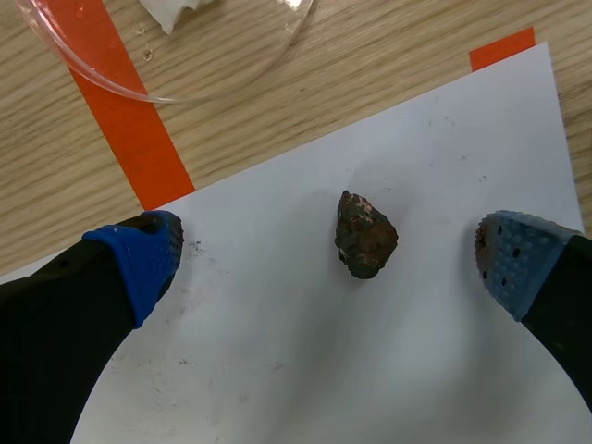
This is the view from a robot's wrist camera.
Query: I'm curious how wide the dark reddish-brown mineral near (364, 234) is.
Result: 2.0 cm.
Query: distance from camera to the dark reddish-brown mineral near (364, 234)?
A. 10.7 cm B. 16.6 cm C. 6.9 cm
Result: A.
